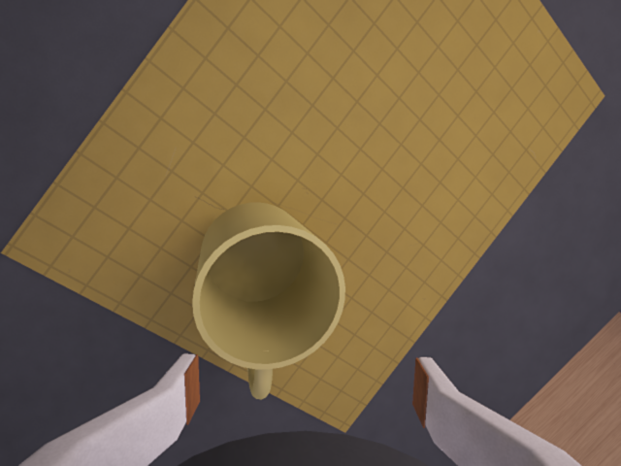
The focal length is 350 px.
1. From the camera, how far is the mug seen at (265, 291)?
Roughly 24.5 centimeters.
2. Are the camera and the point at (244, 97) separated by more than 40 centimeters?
Nope.
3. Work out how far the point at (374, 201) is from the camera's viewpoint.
25.6 centimeters or so.
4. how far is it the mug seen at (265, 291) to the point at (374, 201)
It's about 10.3 centimeters.
